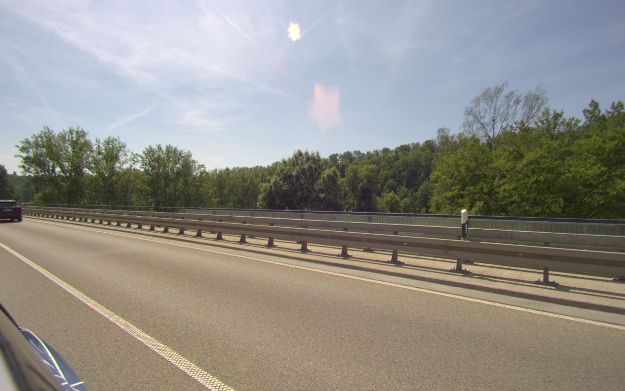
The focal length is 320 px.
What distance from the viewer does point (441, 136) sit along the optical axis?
36.5 meters

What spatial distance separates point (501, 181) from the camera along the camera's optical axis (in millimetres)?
23864

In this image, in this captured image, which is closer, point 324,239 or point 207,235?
point 324,239

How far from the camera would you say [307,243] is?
1010 centimetres

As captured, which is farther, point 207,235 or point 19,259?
point 207,235

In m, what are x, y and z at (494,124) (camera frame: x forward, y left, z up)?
(33.67, -19.43, 7.06)

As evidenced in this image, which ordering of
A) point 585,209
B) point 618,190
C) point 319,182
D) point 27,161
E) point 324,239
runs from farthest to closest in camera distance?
1. point 27,161
2. point 319,182
3. point 585,209
4. point 618,190
5. point 324,239

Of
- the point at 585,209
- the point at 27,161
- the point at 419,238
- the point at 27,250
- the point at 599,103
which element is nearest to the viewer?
the point at 419,238

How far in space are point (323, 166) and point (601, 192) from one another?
24.9m

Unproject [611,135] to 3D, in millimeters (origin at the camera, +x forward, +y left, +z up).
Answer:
(21015, -19670, 3708)

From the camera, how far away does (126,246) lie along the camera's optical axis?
10.3m

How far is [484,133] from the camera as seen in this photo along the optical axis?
34.9 meters

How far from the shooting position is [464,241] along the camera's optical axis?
5787 millimetres

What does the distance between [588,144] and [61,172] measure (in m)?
81.2

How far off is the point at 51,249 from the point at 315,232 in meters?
8.32

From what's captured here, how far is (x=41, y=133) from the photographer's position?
215 feet

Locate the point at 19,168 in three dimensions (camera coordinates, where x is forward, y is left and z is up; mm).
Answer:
(62653, 55699, 4777)

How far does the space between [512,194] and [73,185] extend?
7350 centimetres

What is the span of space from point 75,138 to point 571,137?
84333 mm

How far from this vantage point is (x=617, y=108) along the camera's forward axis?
19.9m

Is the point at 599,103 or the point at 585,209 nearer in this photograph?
the point at 599,103

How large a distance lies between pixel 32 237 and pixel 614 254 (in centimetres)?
1775

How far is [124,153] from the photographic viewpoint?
259 ft
